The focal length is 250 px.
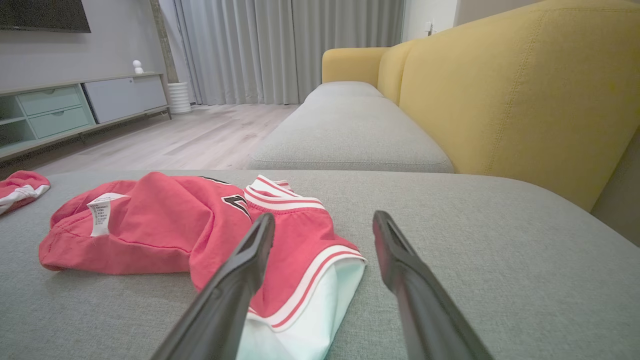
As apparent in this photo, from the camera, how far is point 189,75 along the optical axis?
3.677 metres

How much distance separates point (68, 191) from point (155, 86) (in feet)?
9.354

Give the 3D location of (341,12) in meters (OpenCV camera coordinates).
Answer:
(0.278, -2.456, 3.169)

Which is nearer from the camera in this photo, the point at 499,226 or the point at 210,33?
the point at 499,226

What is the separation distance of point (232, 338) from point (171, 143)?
2.322 meters

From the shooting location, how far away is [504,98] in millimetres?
501

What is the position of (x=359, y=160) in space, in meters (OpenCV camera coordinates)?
(0.098, -0.099, 0.615)

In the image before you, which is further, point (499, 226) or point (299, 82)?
point (299, 82)

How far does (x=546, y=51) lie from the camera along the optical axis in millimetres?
434

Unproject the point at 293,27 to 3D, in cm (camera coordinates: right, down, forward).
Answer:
(-36.4, -234.0, 329.6)

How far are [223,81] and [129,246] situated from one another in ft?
13.602

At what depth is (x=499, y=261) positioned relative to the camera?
9.58 inches

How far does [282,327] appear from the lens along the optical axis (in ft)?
0.571

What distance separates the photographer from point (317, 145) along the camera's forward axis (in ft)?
2.189

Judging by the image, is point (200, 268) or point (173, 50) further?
point (173, 50)

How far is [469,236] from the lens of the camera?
0.277m

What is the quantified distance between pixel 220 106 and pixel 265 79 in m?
0.769

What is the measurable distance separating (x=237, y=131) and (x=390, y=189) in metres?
2.194

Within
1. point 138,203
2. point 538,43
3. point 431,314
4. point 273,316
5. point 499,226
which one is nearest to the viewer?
point 431,314

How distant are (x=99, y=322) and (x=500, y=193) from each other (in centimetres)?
51.1

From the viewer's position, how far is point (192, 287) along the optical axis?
0.217 m

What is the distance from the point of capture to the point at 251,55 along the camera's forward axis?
3.492 m

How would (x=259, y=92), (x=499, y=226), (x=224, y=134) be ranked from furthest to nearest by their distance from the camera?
(x=259, y=92) → (x=224, y=134) → (x=499, y=226)
